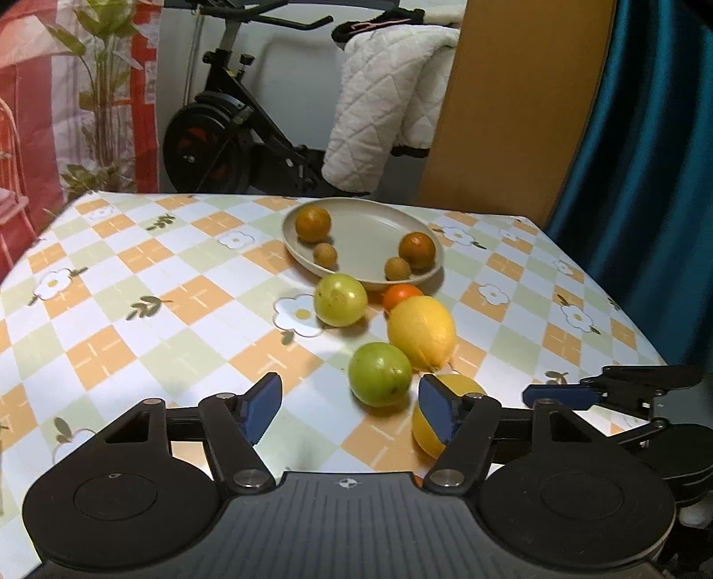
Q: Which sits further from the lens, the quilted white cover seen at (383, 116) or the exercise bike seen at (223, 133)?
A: the exercise bike
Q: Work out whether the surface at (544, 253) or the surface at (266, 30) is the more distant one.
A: the surface at (266, 30)
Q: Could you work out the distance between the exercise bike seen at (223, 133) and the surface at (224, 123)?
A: about 0.042 m
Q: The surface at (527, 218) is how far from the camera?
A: about 0.666 m
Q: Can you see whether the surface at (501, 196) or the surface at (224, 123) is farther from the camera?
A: the surface at (224, 123)
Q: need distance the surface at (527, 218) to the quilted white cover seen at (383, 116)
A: about 0.427 m
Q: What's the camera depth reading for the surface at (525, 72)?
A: about 0.481 m
